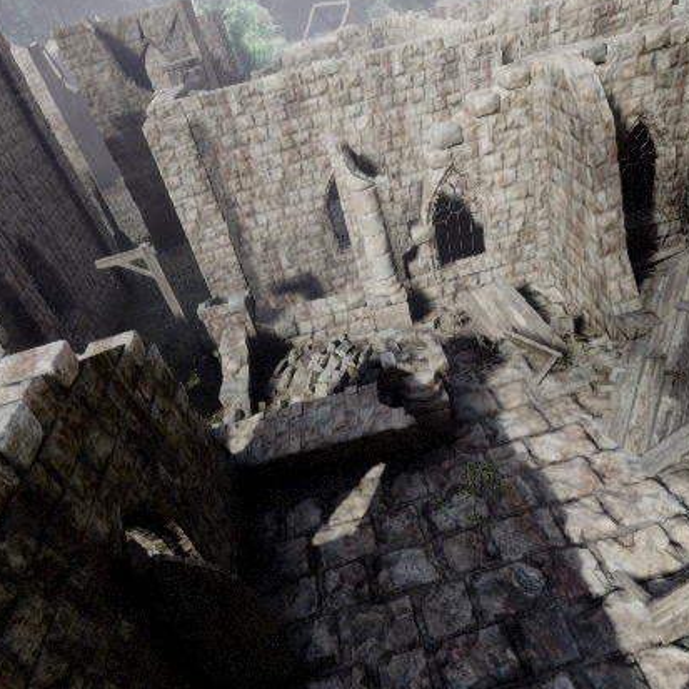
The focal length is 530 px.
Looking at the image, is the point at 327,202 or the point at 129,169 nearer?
the point at 327,202

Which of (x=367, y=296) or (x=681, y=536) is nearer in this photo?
(x=681, y=536)

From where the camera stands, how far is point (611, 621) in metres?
7.66

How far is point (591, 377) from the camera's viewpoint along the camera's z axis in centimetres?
1212

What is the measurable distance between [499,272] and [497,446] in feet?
22.3

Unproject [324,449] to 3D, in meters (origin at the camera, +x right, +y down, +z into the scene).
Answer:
(-0.38, 2.24, 11.19)

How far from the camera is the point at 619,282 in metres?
12.4

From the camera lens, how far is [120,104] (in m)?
28.7

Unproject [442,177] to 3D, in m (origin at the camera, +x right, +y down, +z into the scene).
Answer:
(2.72, -4.45, 14.58)

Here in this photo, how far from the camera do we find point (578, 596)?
8115 mm

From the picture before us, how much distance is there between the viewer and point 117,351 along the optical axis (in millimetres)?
7858

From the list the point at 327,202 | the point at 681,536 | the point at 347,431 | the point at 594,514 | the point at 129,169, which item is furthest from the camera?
the point at 129,169

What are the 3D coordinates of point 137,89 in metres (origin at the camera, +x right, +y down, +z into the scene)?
(-10.05, -12.50, 28.46)

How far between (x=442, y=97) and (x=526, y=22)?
3163 mm

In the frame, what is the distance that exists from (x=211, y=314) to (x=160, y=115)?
6.06 meters

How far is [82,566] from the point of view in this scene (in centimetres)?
557

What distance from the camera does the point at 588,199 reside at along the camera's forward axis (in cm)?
1242

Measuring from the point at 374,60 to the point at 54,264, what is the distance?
41.4ft

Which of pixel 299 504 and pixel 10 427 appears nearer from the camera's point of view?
pixel 10 427

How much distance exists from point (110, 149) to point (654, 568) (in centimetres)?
3058

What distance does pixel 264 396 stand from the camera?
15.0 meters

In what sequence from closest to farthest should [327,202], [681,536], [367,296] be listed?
[681,536], [367,296], [327,202]

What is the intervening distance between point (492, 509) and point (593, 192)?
7589 mm
